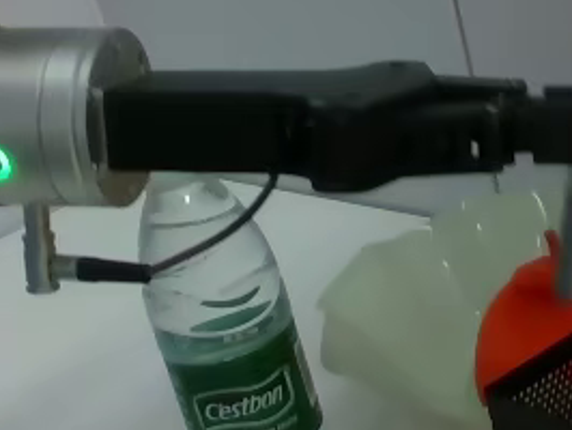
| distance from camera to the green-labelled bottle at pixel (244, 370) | 54 centimeters. |
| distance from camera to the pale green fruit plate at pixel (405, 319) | 65 centimeters. |
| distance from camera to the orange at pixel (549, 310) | 55 centimeters. |
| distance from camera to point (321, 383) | 68 centimeters. |
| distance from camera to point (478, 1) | 73 centimeters. |
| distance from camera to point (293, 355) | 56 centimeters. |
